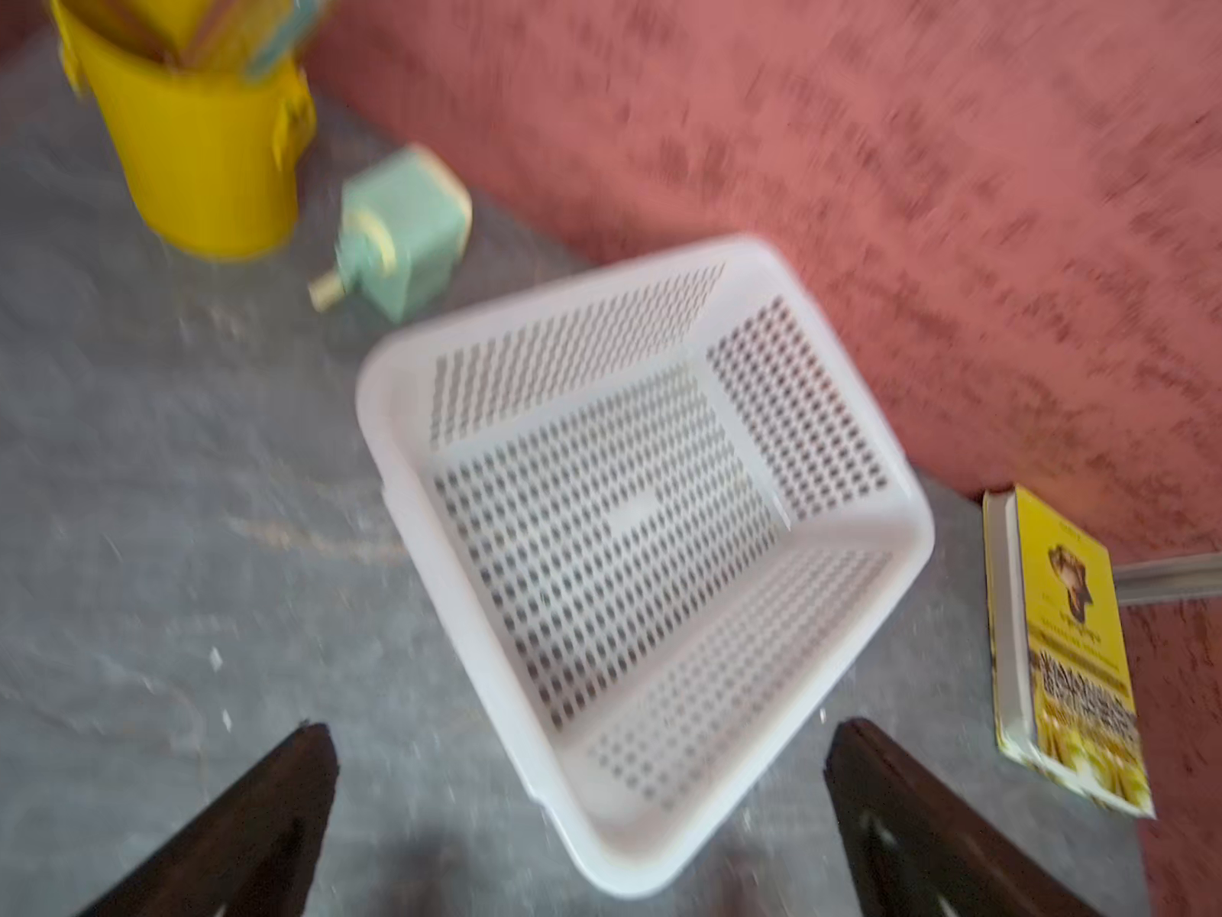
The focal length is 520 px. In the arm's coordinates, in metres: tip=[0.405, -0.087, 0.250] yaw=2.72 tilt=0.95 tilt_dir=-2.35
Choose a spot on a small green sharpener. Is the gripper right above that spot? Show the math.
Small green sharpener: pixel (405, 230)
Where the gripper would land: (399, 703)
Offset right in the image ≈ -0.039 m
Offset up in the image ≈ 0.243 m
Image right, in the arm's axes = (cos(yaw), sin(yaw)) = (cos(2.72), sin(2.72)) = (-0.912, 0.409)
Image up, in the arm's axes = (-sin(yaw), cos(yaw)) = (-0.409, -0.912)
Move = offset right × image right + offset up × image up = -0.039 × (-0.912, 0.409) + 0.243 × (-0.409, -0.912) = (-0.064, -0.238) m
Target = tip + move = (0.405, -0.087) + (-0.064, -0.238) = (0.341, -0.325) m
Length of the move = √((-0.064)² + (-0.238)²) = 0.246 m
Lined up (within 0.02 m)? 0.246 ≥ 0.02, so no
